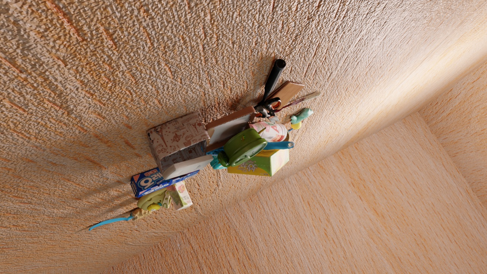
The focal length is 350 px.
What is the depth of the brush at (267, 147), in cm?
108.6
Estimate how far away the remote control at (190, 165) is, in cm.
86.9
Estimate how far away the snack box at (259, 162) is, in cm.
119.7
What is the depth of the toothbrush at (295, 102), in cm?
111.9
